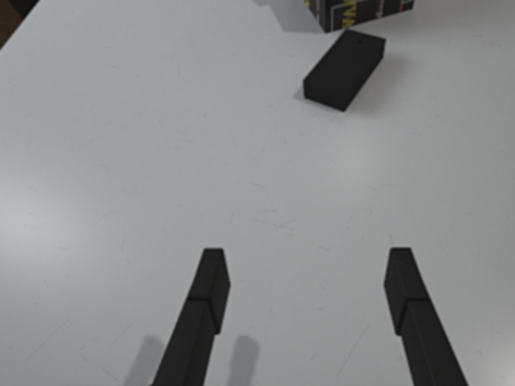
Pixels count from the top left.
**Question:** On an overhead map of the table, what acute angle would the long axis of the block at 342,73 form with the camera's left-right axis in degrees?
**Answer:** 55

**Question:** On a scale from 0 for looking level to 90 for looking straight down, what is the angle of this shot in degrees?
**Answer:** 56

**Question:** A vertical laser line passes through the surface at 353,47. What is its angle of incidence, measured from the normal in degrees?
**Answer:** 1

